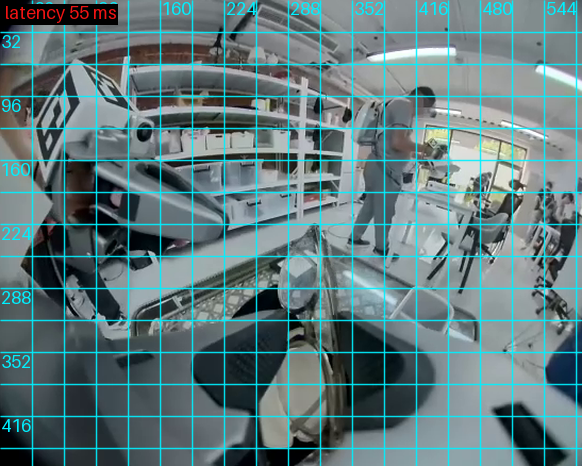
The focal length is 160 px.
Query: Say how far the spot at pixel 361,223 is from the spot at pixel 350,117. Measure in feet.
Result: Estimated: 6.1 feet.
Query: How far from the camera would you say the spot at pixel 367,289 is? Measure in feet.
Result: 1.2 feet, roughly.
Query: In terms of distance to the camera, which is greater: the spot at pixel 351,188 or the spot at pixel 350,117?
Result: The spot at pixel 351,188 sits farther back.
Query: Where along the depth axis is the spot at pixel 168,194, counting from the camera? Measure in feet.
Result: It's about 0.3 feet away.
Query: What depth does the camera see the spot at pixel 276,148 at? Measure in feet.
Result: Around 5.8 feet.
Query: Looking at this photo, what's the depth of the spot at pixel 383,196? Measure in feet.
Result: About 3.8 feet from the camera.
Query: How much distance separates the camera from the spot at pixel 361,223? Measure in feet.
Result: The depth is 5.0 feet.
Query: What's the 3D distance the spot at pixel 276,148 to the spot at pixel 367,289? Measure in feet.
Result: I'd say 6.1 feet.
